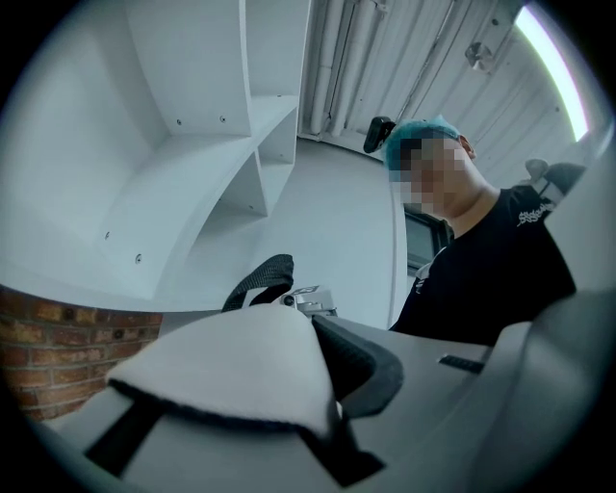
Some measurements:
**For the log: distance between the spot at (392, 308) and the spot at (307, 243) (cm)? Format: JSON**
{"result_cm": 64.3}

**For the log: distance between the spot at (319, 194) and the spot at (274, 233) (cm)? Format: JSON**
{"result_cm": 43.1}

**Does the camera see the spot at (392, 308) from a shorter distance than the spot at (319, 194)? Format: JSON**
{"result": true}

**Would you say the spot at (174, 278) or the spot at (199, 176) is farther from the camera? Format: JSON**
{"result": "spot at (199, 176)"}

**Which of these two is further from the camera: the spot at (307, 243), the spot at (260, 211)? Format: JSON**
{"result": "spot at (307, 243)"}

